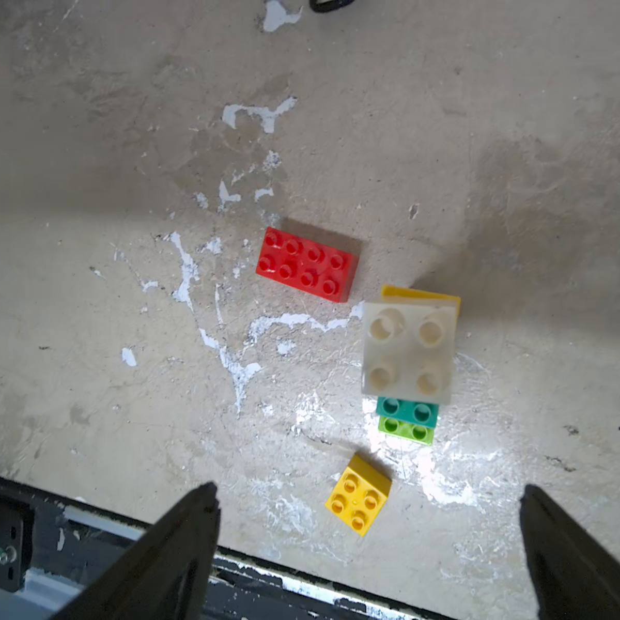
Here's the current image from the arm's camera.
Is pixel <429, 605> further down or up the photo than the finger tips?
Down.

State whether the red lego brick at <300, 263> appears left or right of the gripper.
Left.

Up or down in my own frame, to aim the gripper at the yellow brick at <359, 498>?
Down.

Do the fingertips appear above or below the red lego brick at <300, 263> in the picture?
Below.

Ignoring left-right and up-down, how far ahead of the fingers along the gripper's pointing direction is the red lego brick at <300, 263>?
15.9 cm.

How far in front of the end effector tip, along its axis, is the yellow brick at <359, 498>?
8.9 cm.

